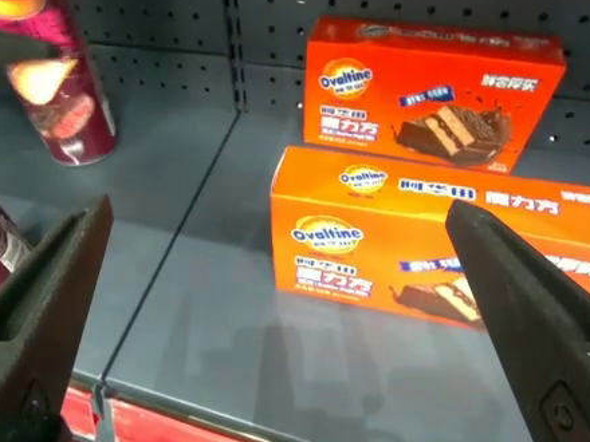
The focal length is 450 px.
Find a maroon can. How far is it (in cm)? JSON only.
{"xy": [19, 8], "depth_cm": 28.7}
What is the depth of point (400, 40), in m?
0.302
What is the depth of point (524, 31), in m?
0.304
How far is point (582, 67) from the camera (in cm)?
31.3
